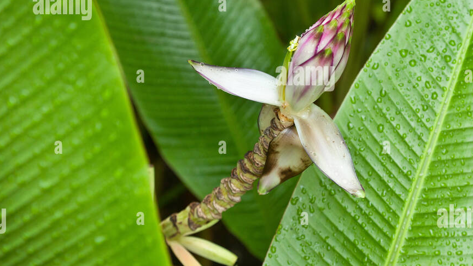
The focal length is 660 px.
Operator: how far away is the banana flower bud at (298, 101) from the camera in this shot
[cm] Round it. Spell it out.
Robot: fifty-one centimetres
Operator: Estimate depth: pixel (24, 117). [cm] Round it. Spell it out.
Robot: fifty-one centimetres
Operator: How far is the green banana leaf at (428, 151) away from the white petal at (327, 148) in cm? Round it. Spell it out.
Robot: eleven centimetres
